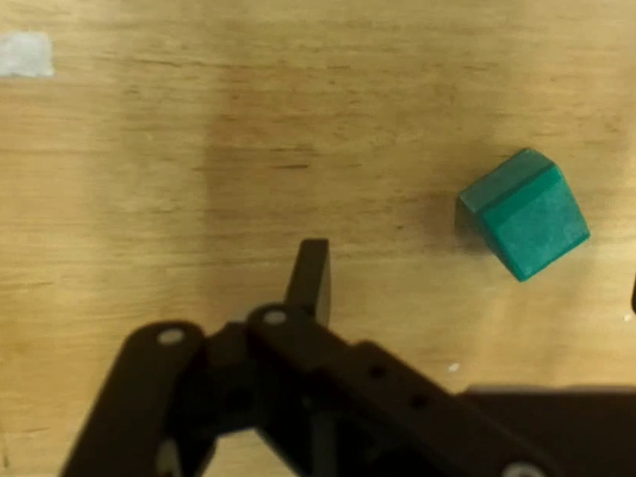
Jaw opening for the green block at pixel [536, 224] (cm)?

Roughly 3.5cm.

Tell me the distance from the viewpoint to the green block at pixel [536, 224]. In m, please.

I'd say 0.201m.

